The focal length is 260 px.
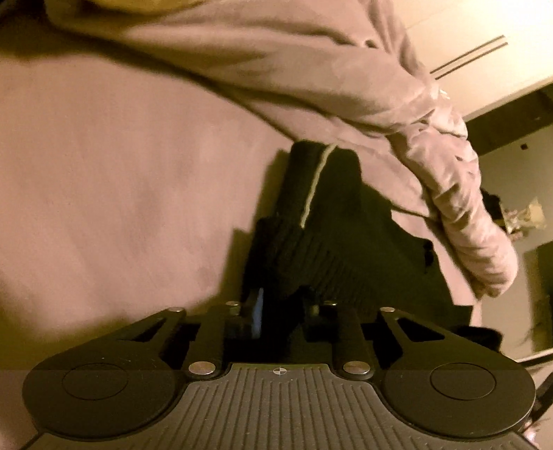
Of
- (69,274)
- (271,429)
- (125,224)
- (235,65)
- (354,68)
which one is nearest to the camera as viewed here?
(271,429)

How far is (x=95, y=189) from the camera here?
13.5 cm

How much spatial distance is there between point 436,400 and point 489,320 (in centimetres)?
237.1

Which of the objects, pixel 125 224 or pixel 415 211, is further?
pixel 415 211

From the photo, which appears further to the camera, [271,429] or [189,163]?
[189,163]

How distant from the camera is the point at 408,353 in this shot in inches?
2.42

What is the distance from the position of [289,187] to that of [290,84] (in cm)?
11.0

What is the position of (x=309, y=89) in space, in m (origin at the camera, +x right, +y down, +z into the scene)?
(0.033, -0.138, 0.240)

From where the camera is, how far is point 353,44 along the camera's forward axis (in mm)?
234

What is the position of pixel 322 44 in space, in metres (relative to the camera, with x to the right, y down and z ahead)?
(0.045, -0.179, 0.213)

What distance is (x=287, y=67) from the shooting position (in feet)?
0.706

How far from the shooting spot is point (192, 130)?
0.649 ft

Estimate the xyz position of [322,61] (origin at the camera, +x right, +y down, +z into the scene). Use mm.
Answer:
(45, -162, 221)

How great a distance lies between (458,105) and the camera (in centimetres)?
147.6

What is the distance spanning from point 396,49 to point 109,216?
22.48 inches

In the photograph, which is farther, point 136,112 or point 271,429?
point 136,112

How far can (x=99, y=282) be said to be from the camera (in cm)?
12.2

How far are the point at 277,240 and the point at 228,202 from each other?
6.2cm

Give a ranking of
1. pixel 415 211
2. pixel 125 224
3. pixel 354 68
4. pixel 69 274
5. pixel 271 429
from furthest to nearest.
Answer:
pixel 415 211
pixel 354 68
pixel 125 224
pixel 69 274
pixel 271 429

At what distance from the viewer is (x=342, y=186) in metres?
0.223

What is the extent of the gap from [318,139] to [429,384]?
274 mm

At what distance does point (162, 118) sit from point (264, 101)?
0.367 feet

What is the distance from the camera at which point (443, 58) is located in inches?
49.26
